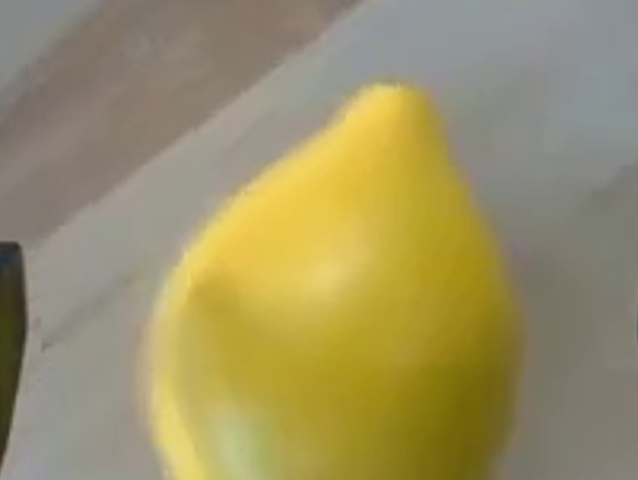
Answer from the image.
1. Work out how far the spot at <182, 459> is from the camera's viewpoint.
From the lens, the spot at <182, 459> is about 11.9 cm away.
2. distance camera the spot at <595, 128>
The spot at <595, 128> appears at a camera distance of 15.6 cm.
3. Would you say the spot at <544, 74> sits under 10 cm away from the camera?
No
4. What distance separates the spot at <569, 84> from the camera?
Looking through the camera, the spot at <569, 84> is about 15.5 cm away.
